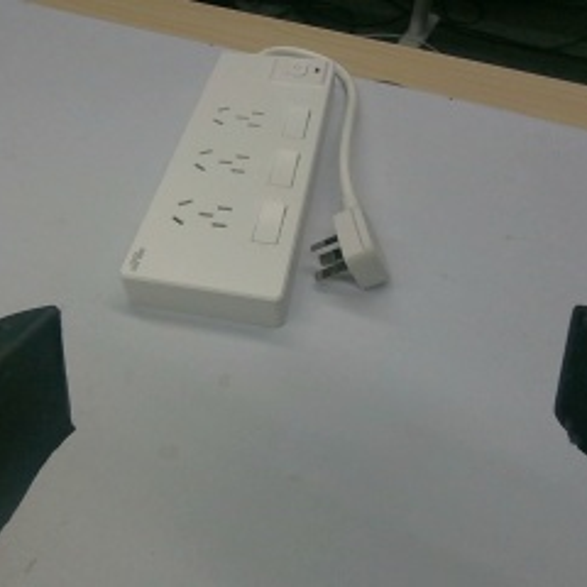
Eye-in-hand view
**Planning a pinch grasp on the power strip: how wide is it? Tell me briefly.**
Looks like 3.4 inches.

**What is the depth value of the power strip? Answer in a sentence.**
The depth is 12.1 inches.

